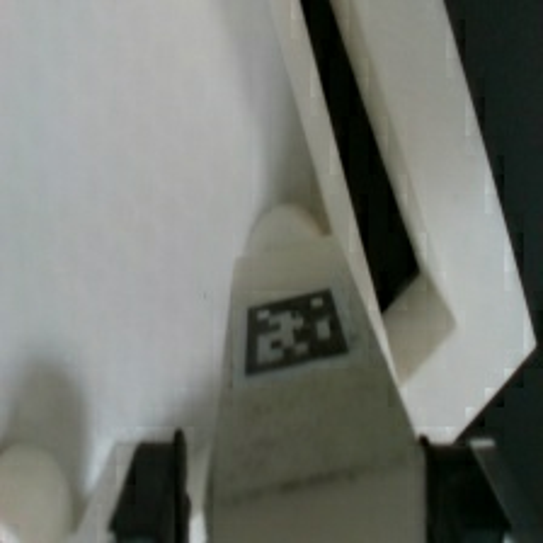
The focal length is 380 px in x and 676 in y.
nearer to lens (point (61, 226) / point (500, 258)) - Point (500, 258)
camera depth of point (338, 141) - 126 millimetres
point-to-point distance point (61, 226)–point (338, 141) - 97 millimetres
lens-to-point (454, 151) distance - 108 millimetres
